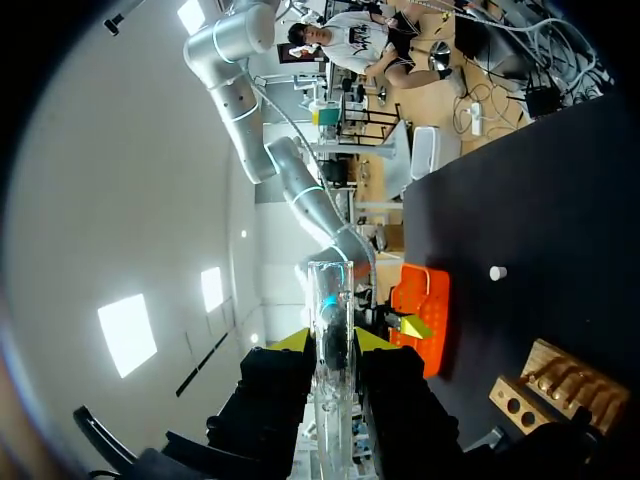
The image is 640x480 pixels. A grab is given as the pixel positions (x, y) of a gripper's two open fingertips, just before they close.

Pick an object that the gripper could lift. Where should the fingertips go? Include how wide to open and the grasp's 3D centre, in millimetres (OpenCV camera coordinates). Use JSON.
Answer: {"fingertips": [[500, 259], [502, 285]], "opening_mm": 42, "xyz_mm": [270, 35, 254]}

